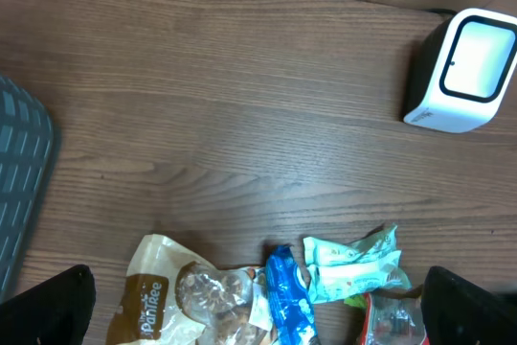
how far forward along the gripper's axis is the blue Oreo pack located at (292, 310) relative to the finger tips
177 mm ahead.

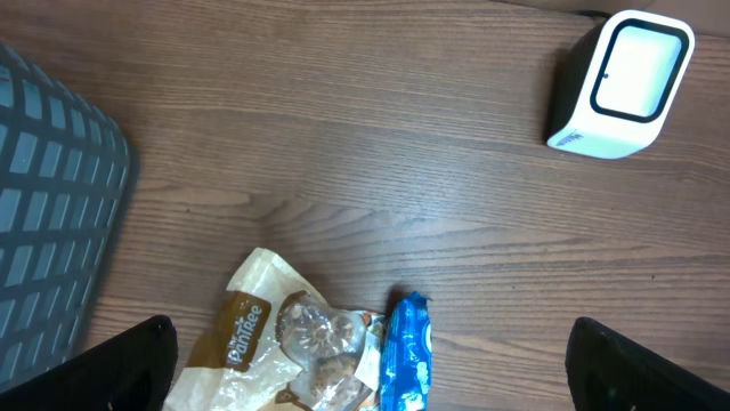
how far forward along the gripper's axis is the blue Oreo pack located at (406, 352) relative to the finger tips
183 mm ahead.

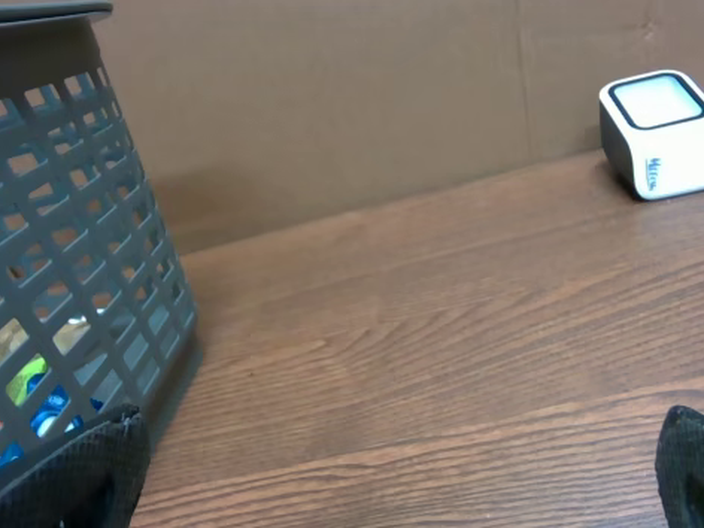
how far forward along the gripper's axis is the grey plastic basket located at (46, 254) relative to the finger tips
168 mm ahead.

